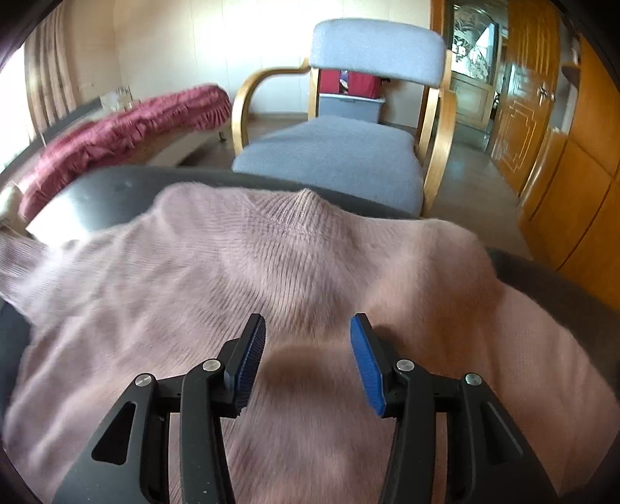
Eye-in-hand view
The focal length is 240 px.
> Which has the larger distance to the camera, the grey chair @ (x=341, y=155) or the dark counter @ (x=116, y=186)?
The grey chair.
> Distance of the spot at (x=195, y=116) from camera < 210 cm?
Yes.
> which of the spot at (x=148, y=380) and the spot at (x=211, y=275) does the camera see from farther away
The spot at (x=211, y=275).
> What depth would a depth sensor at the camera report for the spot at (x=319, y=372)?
11 cm.
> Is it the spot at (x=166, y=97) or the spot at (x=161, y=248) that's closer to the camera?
The spot at (x=161, y=248).
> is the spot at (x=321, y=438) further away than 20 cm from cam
No.
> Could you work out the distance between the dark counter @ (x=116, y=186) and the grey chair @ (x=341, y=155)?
49 cm.
